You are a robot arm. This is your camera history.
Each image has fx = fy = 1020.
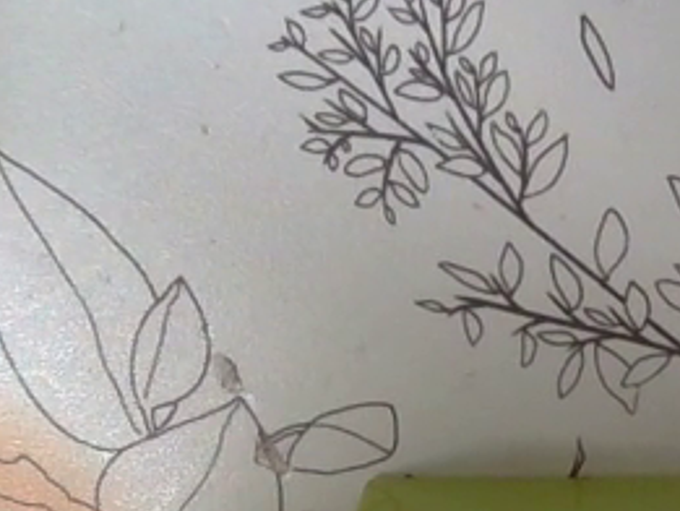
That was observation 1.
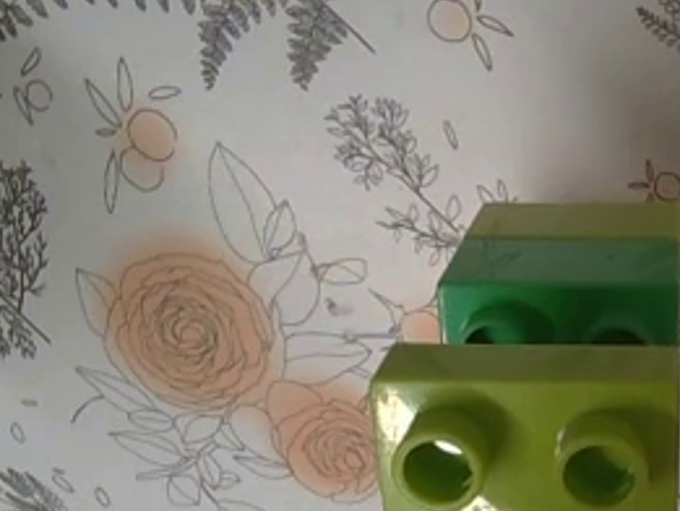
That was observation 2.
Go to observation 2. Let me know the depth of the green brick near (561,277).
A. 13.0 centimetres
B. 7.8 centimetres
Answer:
A. 13.0 centimetres
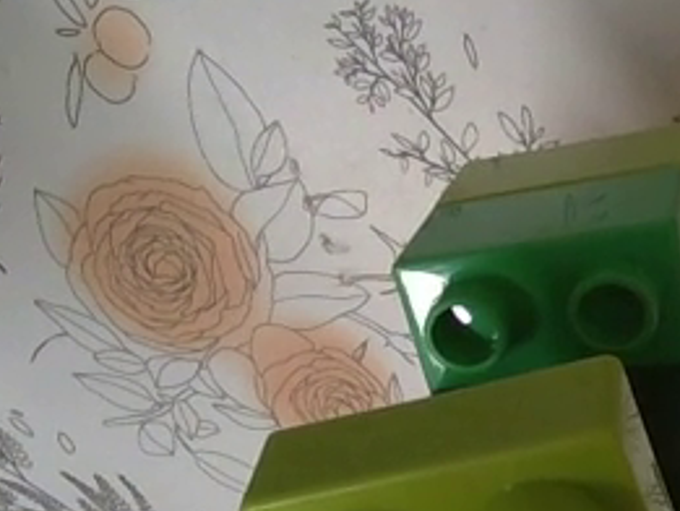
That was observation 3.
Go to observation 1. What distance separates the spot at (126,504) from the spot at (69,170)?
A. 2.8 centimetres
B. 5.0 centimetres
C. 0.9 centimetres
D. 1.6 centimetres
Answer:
A. 2.8 centimetres
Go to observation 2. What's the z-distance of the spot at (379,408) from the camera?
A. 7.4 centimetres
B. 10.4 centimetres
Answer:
B. 10.4 centimetres
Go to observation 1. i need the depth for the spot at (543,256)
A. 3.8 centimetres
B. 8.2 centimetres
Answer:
B. 8.2 centimetres
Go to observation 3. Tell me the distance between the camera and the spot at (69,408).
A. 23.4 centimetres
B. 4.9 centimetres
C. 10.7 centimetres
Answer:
A. 23.4 centimetres
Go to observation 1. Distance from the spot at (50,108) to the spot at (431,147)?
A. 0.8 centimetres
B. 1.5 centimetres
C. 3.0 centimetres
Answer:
C. 3.0 centimetres
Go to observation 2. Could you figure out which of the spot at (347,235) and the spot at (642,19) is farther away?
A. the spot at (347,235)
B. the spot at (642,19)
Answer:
A. the spot at (347,235)
